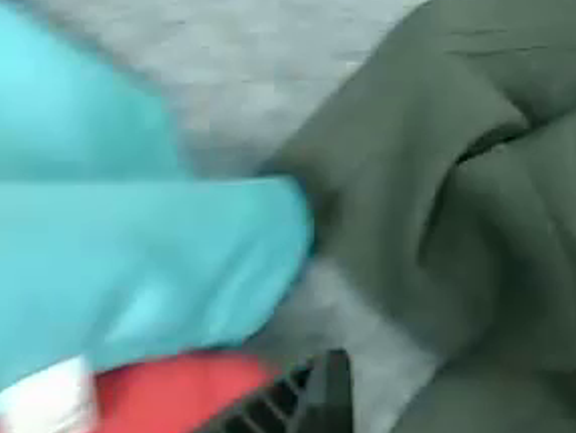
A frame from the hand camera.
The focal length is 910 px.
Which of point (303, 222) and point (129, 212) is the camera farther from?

Point (303, 222).

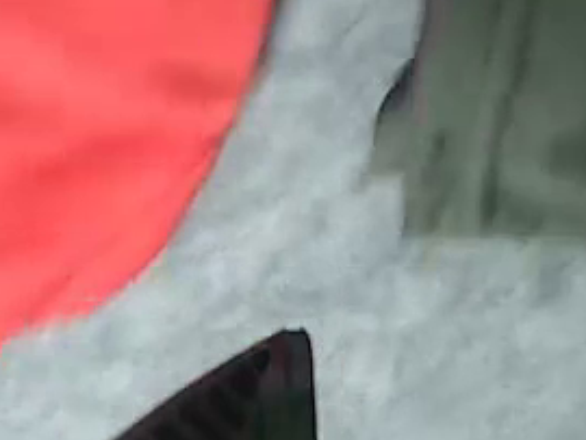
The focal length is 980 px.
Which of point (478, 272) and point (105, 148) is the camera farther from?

Point (478, 272).

